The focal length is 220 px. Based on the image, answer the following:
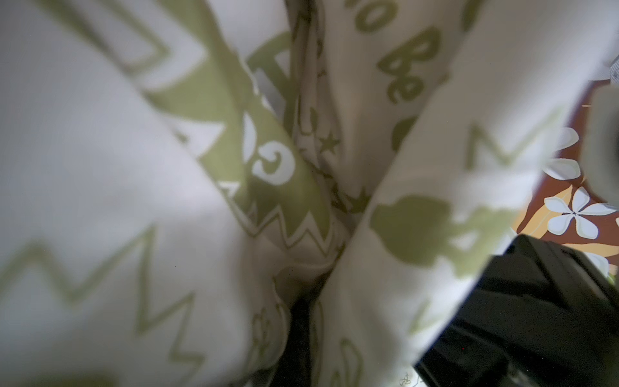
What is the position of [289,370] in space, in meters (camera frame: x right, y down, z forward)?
(-0.005, 0.047, 0.060)

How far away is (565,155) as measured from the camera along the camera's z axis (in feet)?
1.506

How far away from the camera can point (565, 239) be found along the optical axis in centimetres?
46.1

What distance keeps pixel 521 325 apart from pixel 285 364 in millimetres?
83

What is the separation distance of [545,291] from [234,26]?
0.146m

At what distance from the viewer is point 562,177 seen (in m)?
0.462

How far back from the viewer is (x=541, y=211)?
1.589 ft

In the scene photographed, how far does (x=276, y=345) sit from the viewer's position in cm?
6.8

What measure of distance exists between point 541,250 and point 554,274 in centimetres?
1.9

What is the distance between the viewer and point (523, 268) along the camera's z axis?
0.098 m

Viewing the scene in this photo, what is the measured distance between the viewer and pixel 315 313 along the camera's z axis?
7.6 centimetres

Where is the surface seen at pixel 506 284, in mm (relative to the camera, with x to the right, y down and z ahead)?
(87, 38, 95)

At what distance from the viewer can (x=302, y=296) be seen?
0.088 m

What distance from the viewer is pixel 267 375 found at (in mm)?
68

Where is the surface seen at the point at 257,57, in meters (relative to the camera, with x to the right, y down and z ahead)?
(-0.014, -0.036, 0.062)
